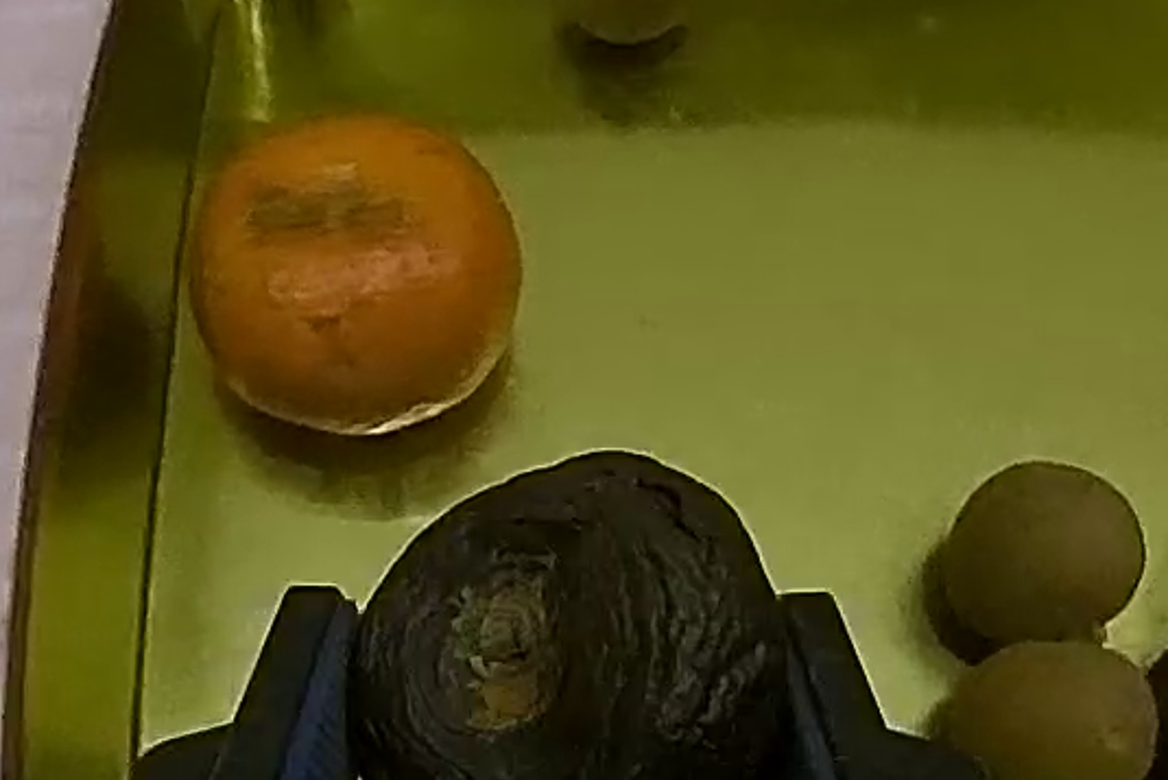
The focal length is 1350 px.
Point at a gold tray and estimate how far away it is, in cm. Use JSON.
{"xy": [1038, 64], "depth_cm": 21.8}
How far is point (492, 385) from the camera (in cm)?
18.4
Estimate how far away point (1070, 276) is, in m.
0.196
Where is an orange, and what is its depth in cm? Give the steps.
Location: (356, 261)
Endpoints: (188, 275), (520, 275)
Apparent span = 520 - 188 = 332 px
True span ≈ 4.1 cm
Distance from the camera = focal length × true span / apparent span = 1350 × 4.1 / 332 = 16.7 cm
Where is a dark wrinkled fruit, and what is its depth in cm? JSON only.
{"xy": [575, 645], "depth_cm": 10.3}
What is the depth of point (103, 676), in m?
0.141
